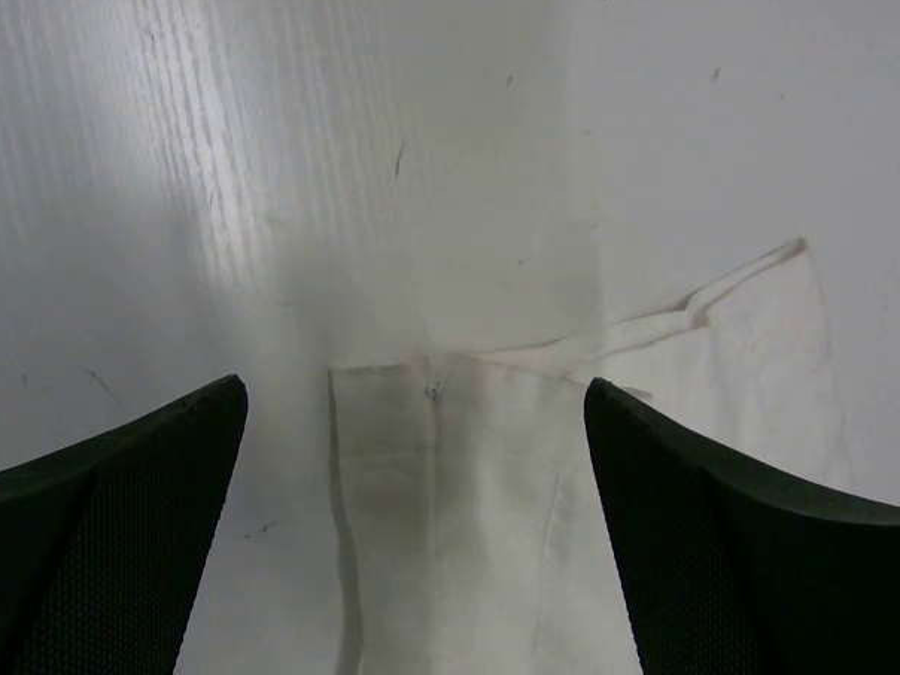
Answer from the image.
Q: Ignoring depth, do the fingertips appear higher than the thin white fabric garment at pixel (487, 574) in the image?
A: Yes.
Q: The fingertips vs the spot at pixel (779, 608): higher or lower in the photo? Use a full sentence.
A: The fingertips are higher in the photo.
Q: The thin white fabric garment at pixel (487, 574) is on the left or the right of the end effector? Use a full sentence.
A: To center on the thin white fabric garment at pixel (487, 574), the arm must translate right.
